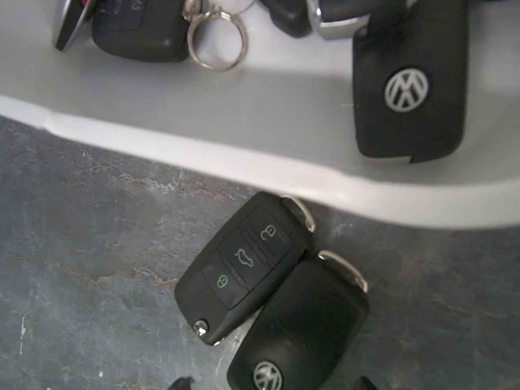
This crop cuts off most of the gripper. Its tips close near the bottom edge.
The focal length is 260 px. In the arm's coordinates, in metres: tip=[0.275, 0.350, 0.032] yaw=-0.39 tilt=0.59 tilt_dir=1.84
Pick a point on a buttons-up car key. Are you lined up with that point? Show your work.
Buttons-up car key: pixel (244, 266)
Spot straight below the gripper: (279, 375)
Error right in the picture ≈ -0.016 m
Error up in the picture ≈ 0.038 m
Picture right, in the arm's axes = (cos(yaw), sin(yaw)) = (cos(-0.39), sin(-0.39)) = (0.925, -0.380)
Picture up, in the arm's axes = (-sin(yaw), cos(yaw)) = (0.380, 0.925)
Move = error right × picture right + error up × picture up = -0.016 × (0.925, -0.380) + 0.038 × (0.380, 0.925) = (0.000, 0.041) m
New position = tip + move = (0.275, 0.350) + (0.000, 0.041) = (0.275, 0.391) m
Length of the move = √(0.000² + 0.041²) = 0.041 m
Lined up (within 0.02 m)? 0.041 ≥ 0.02, so no
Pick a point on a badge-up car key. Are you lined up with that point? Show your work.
Badge-up car key: pixel (297, 344)
Spot straight below the gripper: (279, 375)
Error right in the picture ≈ 0.006 m
Error up in the picture ≈ 0.012 m
Picture right, in the arm's axes = (cos(yaw), sin(yaw)) = (cos(-0.39), sin(-0.39)) = (0.925, -0.380)
Picture up, in the arm's axes = (-sin(yaw), cos(yaw)) = (0.380, 0.925)
Move = error right × picture right + error up × picture up = 0.006 × (0.925, -0.380) + 0.012 × (0.380, 0.925) = (0.010, 0.009) m
New position = tip + move = (0.275, 0.350) + (0.010, 0.009) = (0.285, 0.359) m
Length of the move = √(0.010² + 0.009²) = 0.013 m
Lined up (within 0.02 m)? 0.013 < 0.02, so yes
